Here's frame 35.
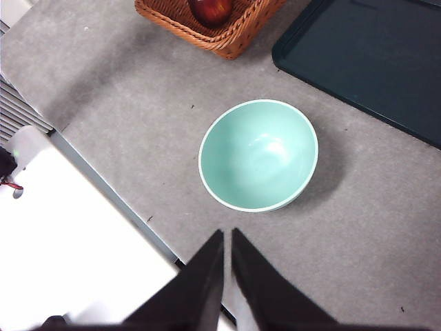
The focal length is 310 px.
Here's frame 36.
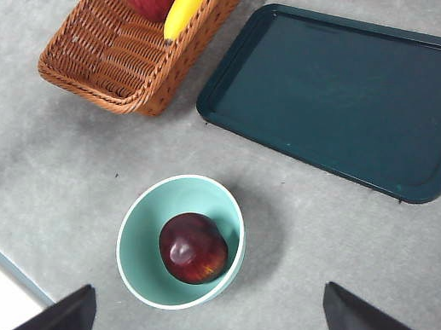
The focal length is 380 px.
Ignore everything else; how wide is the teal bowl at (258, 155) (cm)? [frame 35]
12.0 centimeters.
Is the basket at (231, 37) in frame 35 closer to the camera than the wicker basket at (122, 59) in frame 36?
Yes.
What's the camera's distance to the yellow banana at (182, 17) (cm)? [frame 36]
43.4 centimeters.
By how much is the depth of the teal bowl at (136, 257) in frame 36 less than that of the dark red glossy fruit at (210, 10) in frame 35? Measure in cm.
6.5 centimeters.
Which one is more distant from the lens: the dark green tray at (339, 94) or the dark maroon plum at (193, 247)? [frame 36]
The dark green tray.
